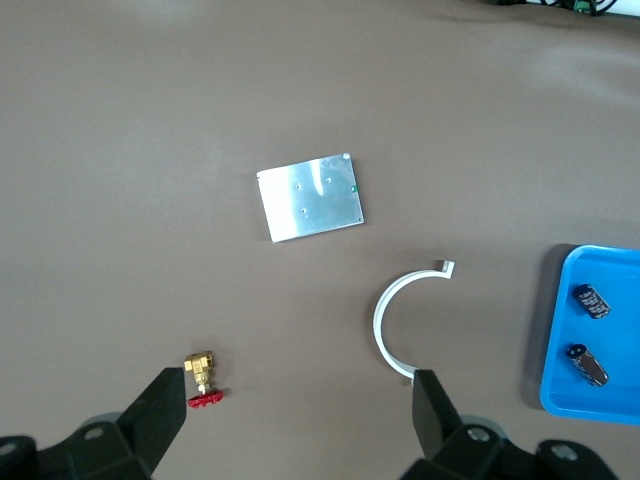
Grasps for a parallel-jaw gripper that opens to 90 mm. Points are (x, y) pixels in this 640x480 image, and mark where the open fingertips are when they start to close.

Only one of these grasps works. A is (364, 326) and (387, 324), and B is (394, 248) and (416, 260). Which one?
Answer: A

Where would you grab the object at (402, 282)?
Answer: [[372, 296], [392, 303]]

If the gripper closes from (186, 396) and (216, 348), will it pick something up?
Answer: Yes

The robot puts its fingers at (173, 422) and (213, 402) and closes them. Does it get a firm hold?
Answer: No

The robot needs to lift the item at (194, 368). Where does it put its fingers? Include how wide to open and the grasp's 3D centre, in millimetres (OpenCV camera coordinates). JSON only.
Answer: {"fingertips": [[192, 379], [217, 373]], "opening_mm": 39, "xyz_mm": [-178, 200, 583]}

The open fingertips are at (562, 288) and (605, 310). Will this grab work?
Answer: Yes

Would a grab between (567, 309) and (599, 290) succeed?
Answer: Yes

